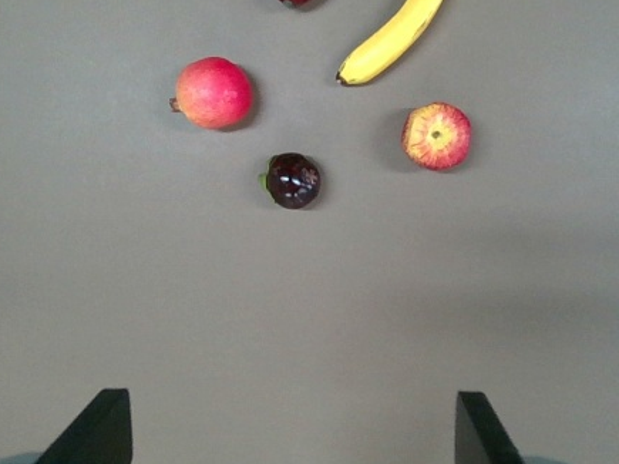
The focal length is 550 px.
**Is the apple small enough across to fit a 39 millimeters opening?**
No

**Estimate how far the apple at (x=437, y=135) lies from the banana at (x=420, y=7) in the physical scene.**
136 millimeters

